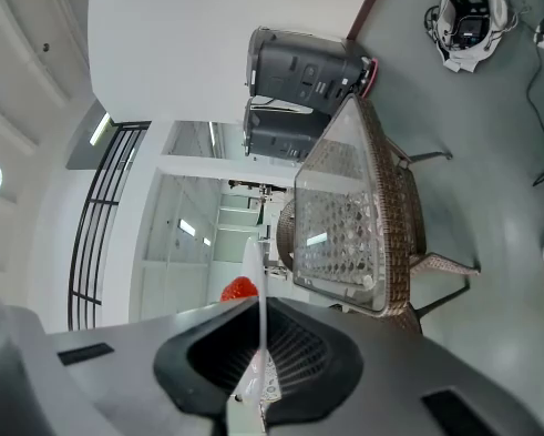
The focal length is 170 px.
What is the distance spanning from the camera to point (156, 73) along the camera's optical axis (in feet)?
4.807

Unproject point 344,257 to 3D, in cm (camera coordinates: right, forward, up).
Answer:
(20.6, 45.5, -11.4)

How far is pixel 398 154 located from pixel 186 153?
4032 mm

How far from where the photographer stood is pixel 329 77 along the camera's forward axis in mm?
1051

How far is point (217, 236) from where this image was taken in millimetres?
5389

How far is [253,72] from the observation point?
3.354 ft

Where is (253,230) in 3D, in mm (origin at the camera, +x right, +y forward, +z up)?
(-645, 5704, -423)

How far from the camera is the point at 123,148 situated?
2.151 m

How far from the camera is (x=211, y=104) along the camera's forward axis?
2070 millimetres

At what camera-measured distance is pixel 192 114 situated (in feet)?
7.253

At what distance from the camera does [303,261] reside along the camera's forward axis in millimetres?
748

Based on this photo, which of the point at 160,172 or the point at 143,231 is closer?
the point at 143,231

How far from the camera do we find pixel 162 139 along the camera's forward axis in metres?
2.140

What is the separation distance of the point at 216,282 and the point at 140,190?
406.5 centimetres

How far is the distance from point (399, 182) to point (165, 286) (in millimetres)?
3548

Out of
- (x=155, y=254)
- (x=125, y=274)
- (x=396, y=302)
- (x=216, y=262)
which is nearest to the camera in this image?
(x=396, y=302)

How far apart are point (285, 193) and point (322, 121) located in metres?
2.720

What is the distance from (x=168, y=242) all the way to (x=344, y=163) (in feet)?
11.016

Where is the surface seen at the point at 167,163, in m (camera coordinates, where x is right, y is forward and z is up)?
(-1.470, 2.054, 0.763)

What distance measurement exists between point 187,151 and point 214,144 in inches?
60.55

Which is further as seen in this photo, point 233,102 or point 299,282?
point 233,102

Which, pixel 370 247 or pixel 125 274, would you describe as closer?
pixel 370 247

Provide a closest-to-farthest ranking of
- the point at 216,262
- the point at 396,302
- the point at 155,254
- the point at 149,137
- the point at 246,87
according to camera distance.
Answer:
the point at 396,302 < the point at 246,87 < the point at 149,137 < the point at 155,254 < the point at 216,262
